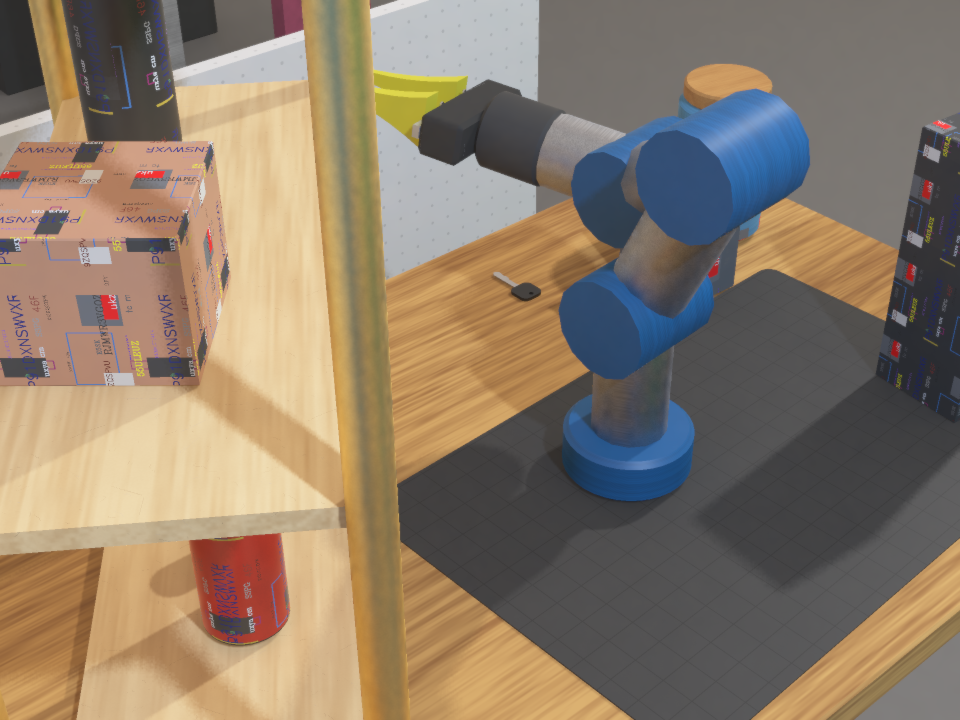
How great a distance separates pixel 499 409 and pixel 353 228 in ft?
1.887

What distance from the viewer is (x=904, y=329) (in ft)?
3.381

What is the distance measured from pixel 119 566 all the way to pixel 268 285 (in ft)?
0.944

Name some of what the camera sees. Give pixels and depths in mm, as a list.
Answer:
- key (520, 289): 1173 mm

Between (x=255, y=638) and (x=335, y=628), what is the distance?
0.049 m

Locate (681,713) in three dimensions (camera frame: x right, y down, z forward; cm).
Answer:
(11.6, 20.3, 80.6)

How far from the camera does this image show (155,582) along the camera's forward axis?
34.75 inches

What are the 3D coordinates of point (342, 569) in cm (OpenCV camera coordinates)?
(-8.7, 13.3, 89.1)

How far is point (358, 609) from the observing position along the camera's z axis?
587 millimetres

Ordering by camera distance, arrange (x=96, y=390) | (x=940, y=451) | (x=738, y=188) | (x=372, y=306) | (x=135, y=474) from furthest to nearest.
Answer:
(x=940, y=451) → (x=738, y=188) → (x=96, y=390) → (x=135, y=474) → (x=372, y=306)

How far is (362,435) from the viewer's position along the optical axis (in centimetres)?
52.9

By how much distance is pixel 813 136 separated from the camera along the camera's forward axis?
339.3 centimetres

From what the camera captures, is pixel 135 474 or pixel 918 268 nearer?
pixel 135 474

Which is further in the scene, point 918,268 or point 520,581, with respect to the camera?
point 918,268

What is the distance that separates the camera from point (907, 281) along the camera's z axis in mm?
1012

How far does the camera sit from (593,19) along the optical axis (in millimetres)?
4009

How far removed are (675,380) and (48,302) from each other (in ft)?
1.884

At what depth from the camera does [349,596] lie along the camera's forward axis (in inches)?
34.29
